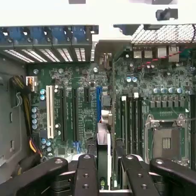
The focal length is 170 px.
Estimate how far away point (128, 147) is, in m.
0.290
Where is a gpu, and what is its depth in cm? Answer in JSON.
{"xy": [103, 140], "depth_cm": 14.0}
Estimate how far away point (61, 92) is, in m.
0.281
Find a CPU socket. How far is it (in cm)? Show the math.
Position in the image: (166, 137)
Endpoints: (144, 139), (187, 139)
Size in the image = 187 - 144 = 43 px
Real size ≈ 7.7 cm
Depth = focal length * real size / size in the image = 170 * 7.7 / 43 = 30.4 cm
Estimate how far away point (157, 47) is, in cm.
26.8
